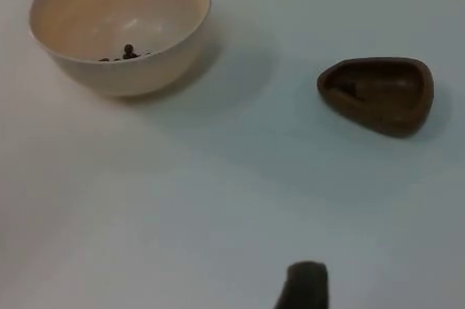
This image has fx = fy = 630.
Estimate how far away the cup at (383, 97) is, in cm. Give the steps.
Actual span ≈ 8.9 cm
Opposite edges: (321, 97), (433, 97)
Apparent span = 433 − 321 = 112 px
Depth = focal length × actual span ÷ apparent span = 630 × 8.9 ÷ 112 = 50.1 cm
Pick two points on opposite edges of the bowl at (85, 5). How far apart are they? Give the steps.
Actual span ≈ 14.0 cm
Opposite edges: (29, 24), (206, 24)
Apparent span = 206 − 29 = 177 px
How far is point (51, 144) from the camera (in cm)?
50.8
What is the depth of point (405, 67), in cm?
52.4
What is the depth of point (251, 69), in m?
0.560
